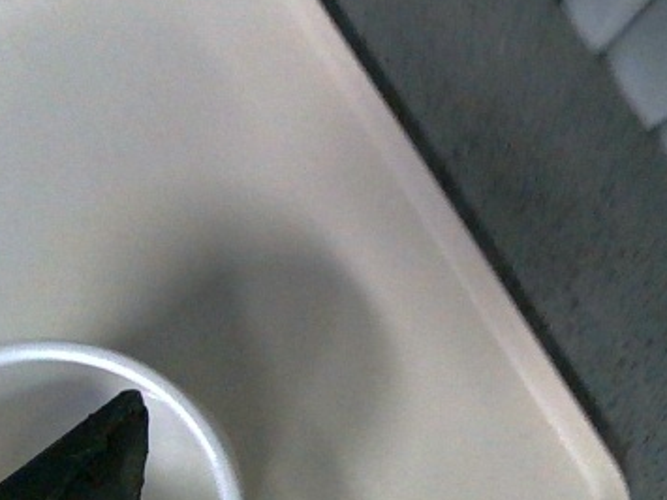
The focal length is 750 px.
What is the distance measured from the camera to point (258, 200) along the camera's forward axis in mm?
299

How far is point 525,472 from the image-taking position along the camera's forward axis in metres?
0.280

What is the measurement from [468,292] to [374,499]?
3.42 inches

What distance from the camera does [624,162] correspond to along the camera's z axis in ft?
1.053

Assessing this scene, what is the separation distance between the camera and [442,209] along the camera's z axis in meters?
0.303

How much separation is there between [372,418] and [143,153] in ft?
0.445

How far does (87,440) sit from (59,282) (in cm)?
20.7

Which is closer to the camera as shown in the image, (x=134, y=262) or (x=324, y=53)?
(x=134, y=262)

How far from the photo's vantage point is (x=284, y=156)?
0.305 m

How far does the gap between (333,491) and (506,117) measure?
6.72 inches

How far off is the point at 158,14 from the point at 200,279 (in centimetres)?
11.5

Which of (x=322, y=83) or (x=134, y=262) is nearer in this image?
(x=134, y=262)

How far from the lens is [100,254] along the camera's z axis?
28.7 cm

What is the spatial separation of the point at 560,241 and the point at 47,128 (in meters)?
0.210

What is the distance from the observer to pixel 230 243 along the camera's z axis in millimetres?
293

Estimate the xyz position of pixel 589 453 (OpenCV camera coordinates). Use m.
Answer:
(0.098, 0.078, 0.280)

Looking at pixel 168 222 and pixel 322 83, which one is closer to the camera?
pixel 168 222

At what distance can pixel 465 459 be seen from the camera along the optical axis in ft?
0.915

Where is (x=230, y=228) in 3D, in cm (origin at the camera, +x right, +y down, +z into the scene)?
(-3.9, -0.8, 29.5)

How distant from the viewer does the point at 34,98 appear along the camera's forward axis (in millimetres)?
302

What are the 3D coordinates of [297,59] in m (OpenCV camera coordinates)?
(-0.015, -0.080, 0.317)
